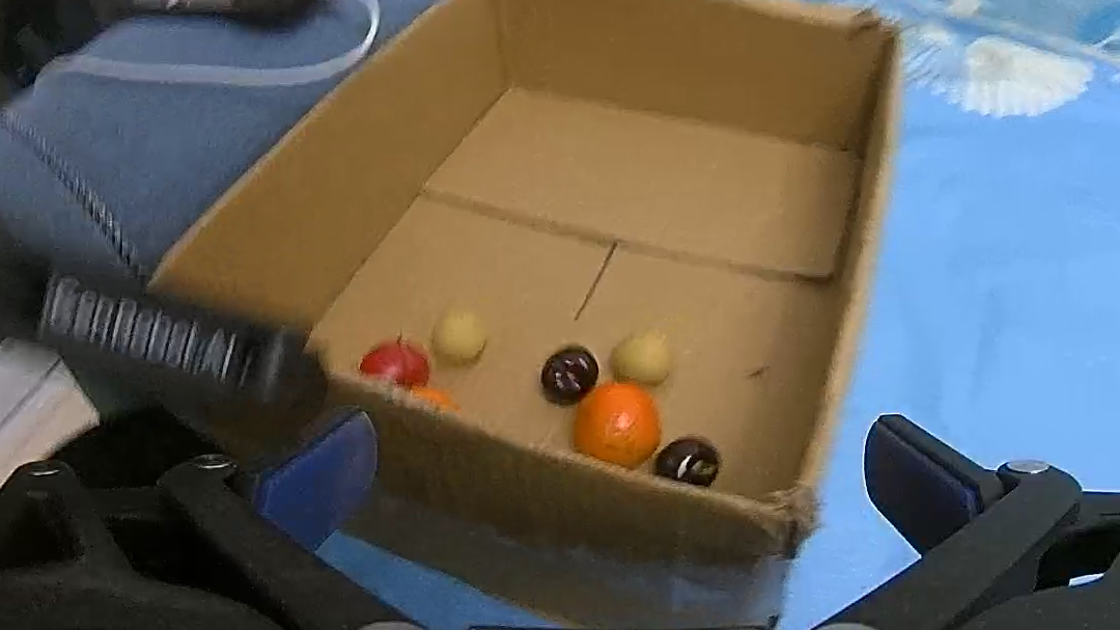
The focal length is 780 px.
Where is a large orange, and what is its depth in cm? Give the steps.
Location: (619, 428)
Edges: (576, 409), (660, 435)
Apparent size = sqrt((660 - 576)**2 + (435 - 409)**2) = 88 px
True size ~ 3.7 cm
Distance = focal length * true size / apparent size = 780 * 3.7 / 88 = 32.8 cm
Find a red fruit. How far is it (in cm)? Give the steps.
Location: (400, 362)
Edges: (368, 352), (430, 371)
Apparent size = sqrt((430 - 368)**2 + (371 - 352)**2) = 65 px
True size ~ 3.2 cm
Distance = focal length * true size / apparent size = 780 * 3.2 / 65 = 38.4 cm
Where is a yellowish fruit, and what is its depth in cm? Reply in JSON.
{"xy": [642, 357], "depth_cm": 35.7}
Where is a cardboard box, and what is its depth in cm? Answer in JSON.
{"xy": [574, 156], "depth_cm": 51.5}
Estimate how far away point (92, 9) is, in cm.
129.1
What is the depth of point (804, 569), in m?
0.32
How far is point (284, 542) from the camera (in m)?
0.07
